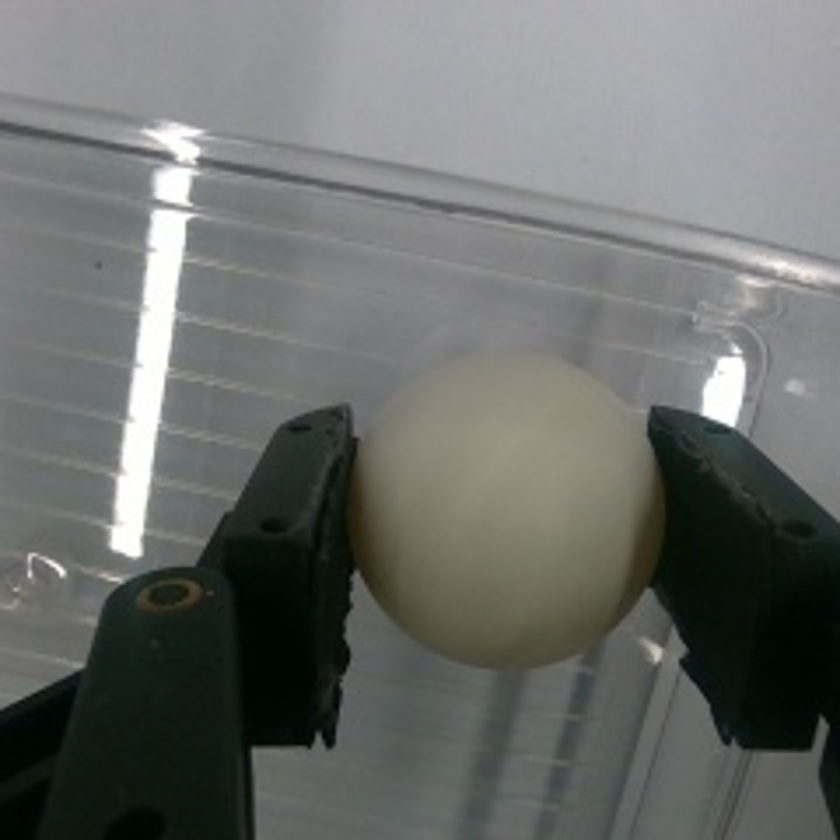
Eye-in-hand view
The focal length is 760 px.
Planning a pinch grasp on the white ball: how wide is it? [millimeters]
36 millimetres.
